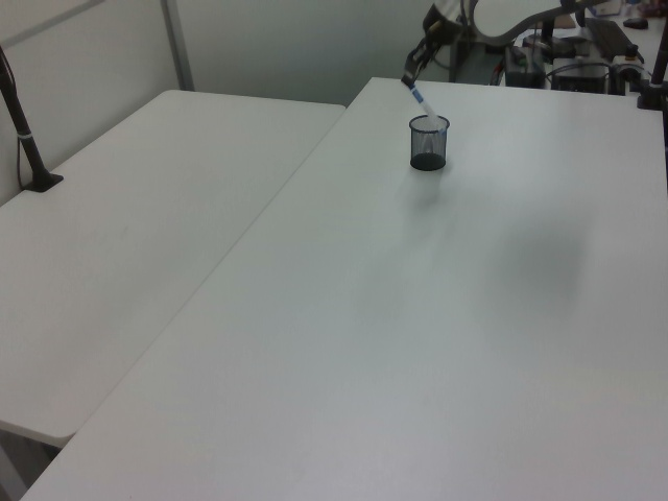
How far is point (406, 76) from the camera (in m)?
1.281
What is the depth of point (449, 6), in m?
1.121
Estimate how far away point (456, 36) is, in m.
1.176
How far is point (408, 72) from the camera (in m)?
1.272
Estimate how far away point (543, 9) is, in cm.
96.2
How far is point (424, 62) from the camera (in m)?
1.240
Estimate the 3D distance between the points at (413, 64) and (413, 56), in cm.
2.3
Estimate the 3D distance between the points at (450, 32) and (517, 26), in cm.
19.3
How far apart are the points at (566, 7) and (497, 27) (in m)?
0.104
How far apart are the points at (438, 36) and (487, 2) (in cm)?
18.8
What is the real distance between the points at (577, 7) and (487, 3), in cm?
13.3
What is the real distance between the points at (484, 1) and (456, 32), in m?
0.173
